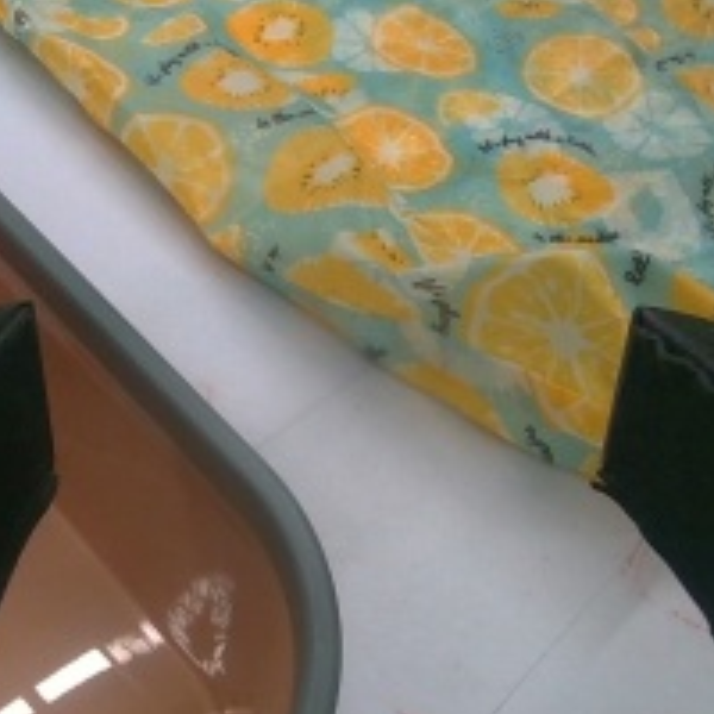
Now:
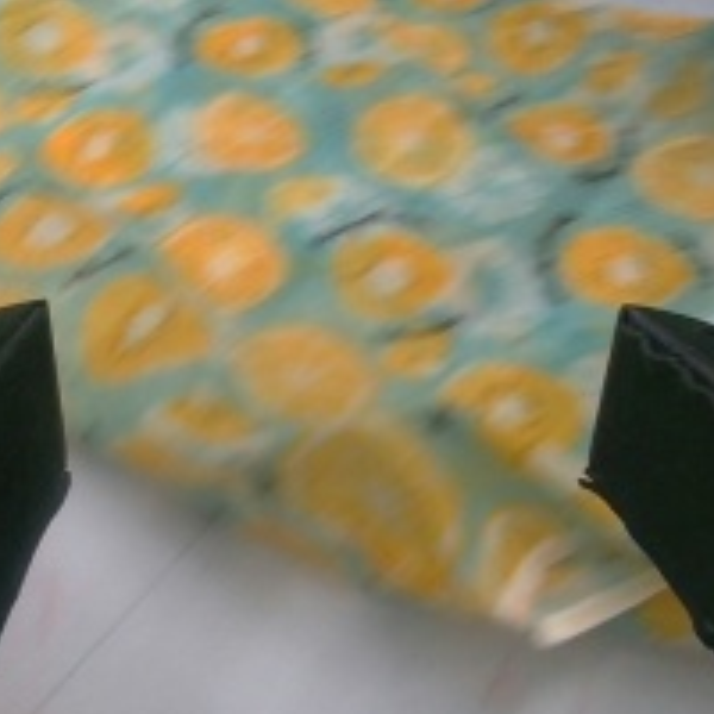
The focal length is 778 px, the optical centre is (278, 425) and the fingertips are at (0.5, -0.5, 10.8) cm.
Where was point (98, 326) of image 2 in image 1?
[287, 166]
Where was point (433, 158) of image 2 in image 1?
[601, 95]
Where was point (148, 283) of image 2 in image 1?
[333, 139]
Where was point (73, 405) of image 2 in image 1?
[255, 233]
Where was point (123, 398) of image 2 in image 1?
[309, 226]
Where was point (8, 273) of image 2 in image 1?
[202, 109]
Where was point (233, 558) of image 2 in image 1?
[393, 395]
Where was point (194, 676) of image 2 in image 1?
[346, 492]
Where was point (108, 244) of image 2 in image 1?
[294, 104]
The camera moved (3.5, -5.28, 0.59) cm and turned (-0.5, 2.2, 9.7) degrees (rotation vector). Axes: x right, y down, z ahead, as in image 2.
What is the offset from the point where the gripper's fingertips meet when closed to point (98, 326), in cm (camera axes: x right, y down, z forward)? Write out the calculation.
Same point in image 1: (287, 166)
Lens distortion: small
Without the rotation = (287, 166) rotated by (0.5, -2.2, -9.7) degrees = (213, 163)
Shift in y = 163 - 326 = -163 px
Pixels from centre = 163 - 425 = -262 px
Depth = (focal length * move down - pixels from centre * move ahead) / shift = (778 * (-5.28) - (-262) * 0.59) / (-163) = (-4107.84 - (-154.58)) / (-163) = -3953.26 / (-163) = 24.3 cm
Right of the camera = (x - centre x) * depth / focal length = (98 - 278) * 24.3 / 778 = -5.6 cm
Down from the camera = (y - centre y) * depth / focal length = (326 - 425) * 24.3 / 778 = -3.1 cm
From the fingertips = (right, down, depth) - fingertips = (-5.6, -3.1, 24.3) - (0.5, -0.5, 10.8) = (-6.1, -2.6, 13.5) cm
If I closed now, would that point be between the fingertips? no
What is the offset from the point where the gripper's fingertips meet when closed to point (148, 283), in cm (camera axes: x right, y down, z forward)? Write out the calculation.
Same point in image 1: (333, 139)
Lens distortion: small
Without the rotation = (333, 139) rotated by (0.5, -2.2, -9.7) degrees = (254, 129)
Shift in y = 129 - 283 = -154 px
Pixels from centre = 129 - 425 = -296 px
Depth = (focal length * move down - pixels from centre * move ahead) / shift = (778 * (-5.28) - (-296) * 0.59) / (-154) = (-4107.84 - (-174.64)) / (-154) = -3933.2 / (-154) = 25.5 cm
Right of the camera = (x - centre x) * depth / focal length = (148 - 278) * 25.5 / 778 = -4.3 cm
Down from the camera = (y - centre y) * depth / focal length = (283 - 425) * 25.5 / 778 = -4.7 cm
From the fingertips = (right, down, depth) - fingertips = (-4.3, -4.7, 25.5) - (0.5, -0.5, 10.8) = (-4.8, -4.2, 14.7) cm
If I closed now, would that point be between the fingertips? no
